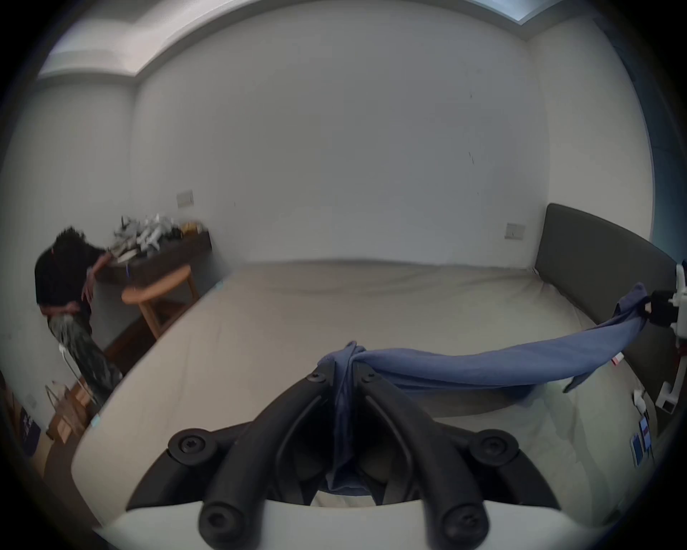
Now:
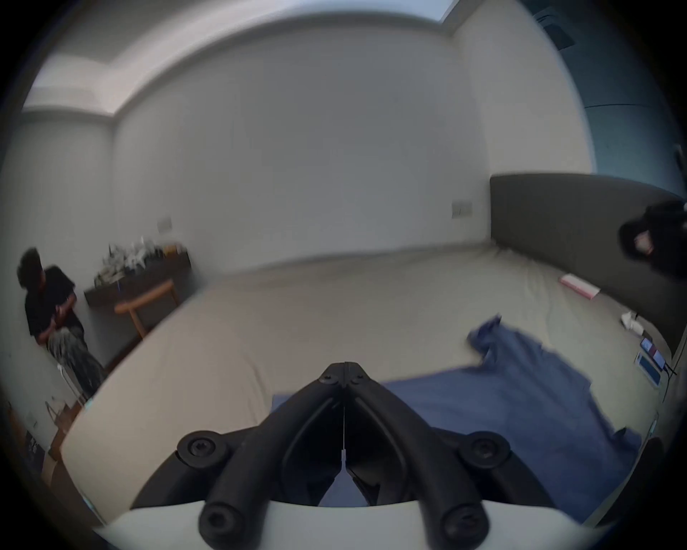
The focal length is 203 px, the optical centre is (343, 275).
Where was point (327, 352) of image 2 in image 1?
hidden
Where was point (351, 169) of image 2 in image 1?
[410, 168]
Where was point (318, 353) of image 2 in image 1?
hidden
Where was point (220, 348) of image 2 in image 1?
[253, 384]
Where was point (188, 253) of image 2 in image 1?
[210, 233]
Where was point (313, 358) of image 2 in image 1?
hidden
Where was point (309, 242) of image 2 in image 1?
[351, 242]
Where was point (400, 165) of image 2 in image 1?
[463, 174]
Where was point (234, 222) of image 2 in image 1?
[266, 207]
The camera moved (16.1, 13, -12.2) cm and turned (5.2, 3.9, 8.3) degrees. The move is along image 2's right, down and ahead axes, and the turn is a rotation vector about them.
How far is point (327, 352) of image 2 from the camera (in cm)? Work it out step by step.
In image 1: hidden, so can't triangulate
Depth ~ 48.9 cm
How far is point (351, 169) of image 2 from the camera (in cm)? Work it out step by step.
In image 1: (410, 168)
Lens distortion: too large to triangulate
Depth ~ 112.3 cm
